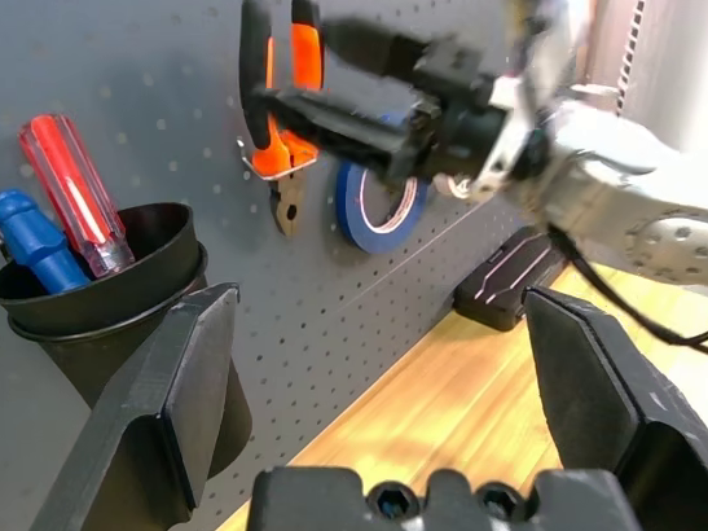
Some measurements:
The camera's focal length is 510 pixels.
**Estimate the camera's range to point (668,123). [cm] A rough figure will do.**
approx. 90 centimeters

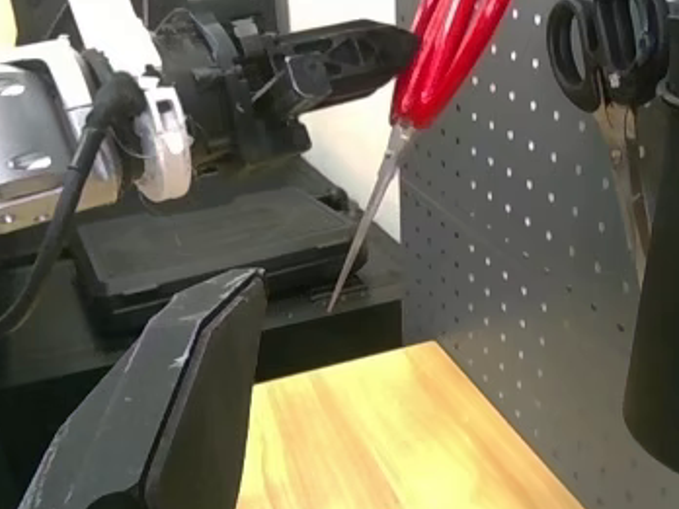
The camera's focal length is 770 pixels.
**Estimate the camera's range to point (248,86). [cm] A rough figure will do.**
approx. 29 centimeters

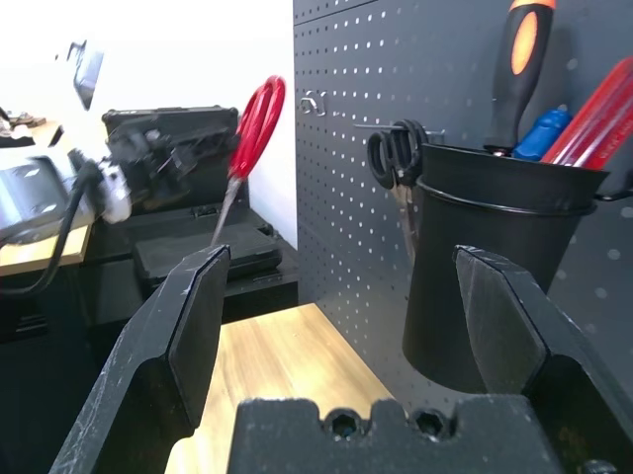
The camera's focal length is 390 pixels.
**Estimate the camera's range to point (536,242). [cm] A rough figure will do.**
approx. 17 centimeters

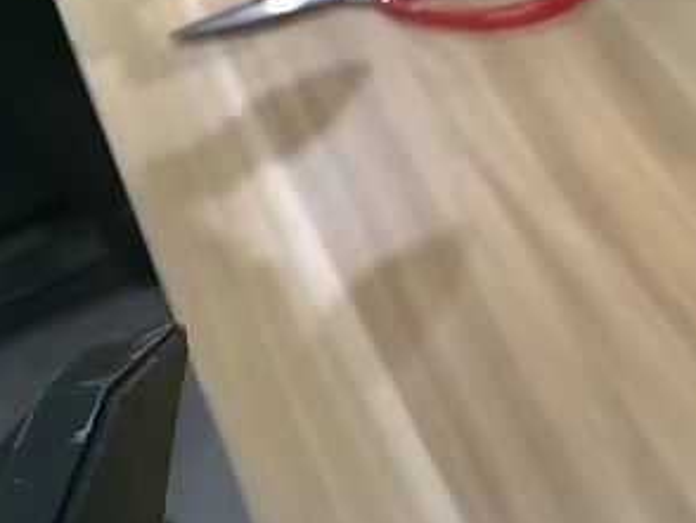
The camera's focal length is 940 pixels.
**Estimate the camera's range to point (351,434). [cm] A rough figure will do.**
approx. 27 centimeters

